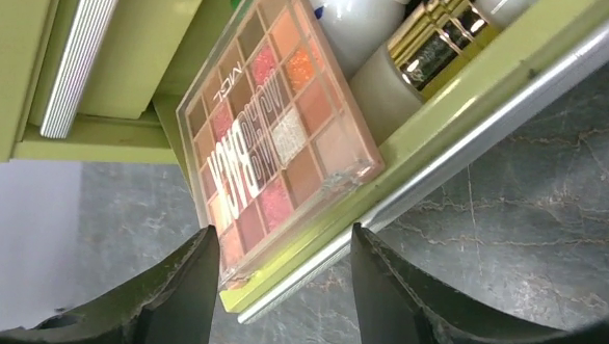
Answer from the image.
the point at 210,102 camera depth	22.2cm
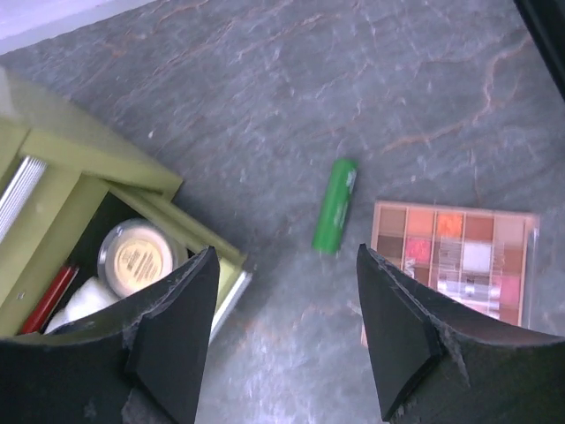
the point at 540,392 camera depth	4.5cm
